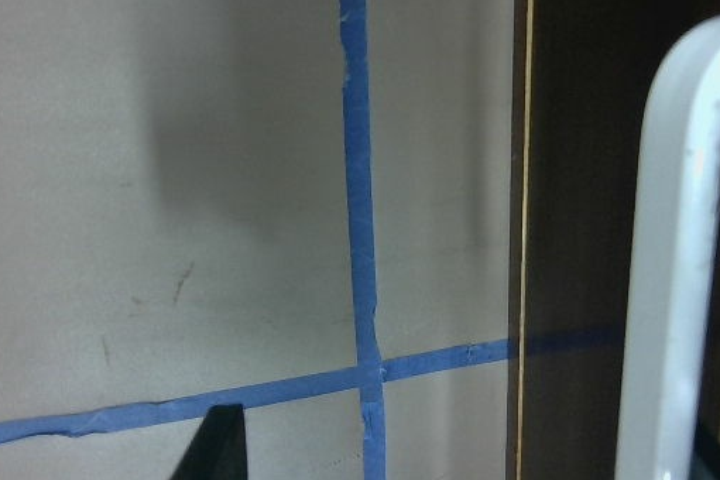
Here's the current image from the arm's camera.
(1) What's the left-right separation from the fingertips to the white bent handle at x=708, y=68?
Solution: Right: 4.7cm
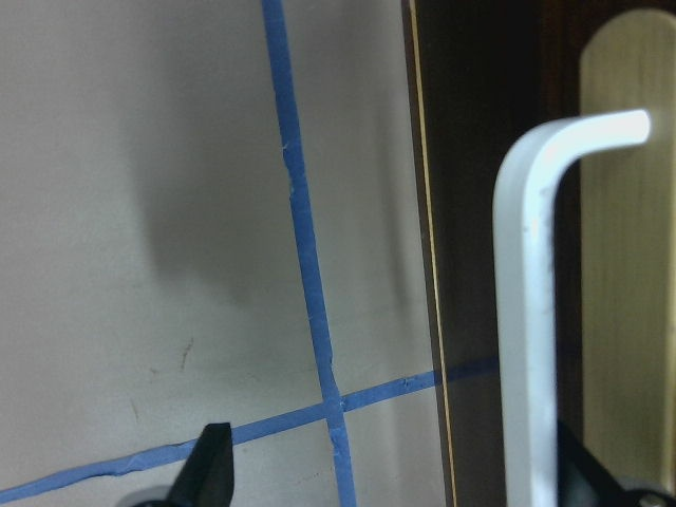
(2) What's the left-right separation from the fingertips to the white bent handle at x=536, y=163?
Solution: Right: 3.6cm
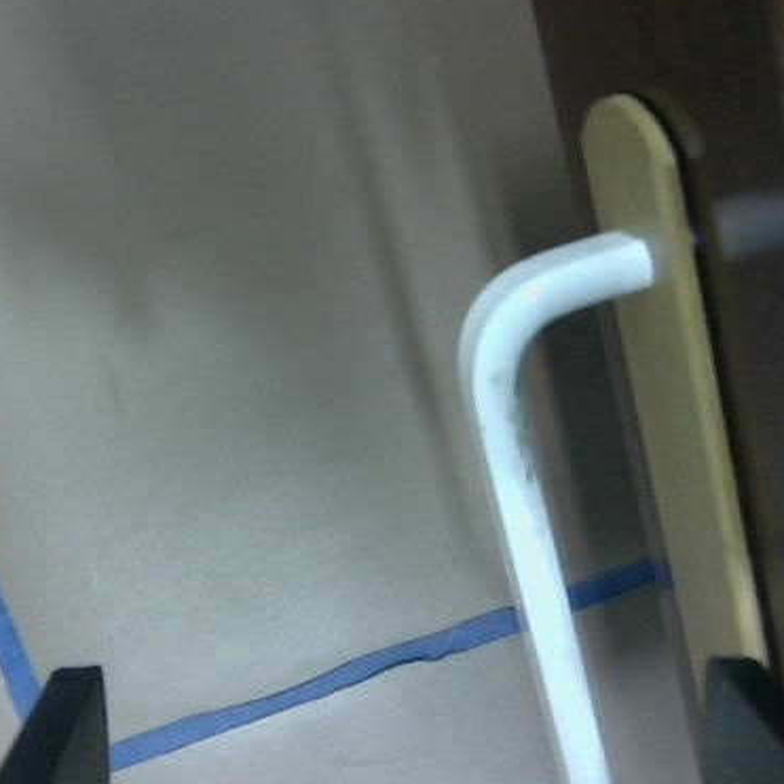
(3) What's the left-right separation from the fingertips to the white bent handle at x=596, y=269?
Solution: Right: 3.0cm
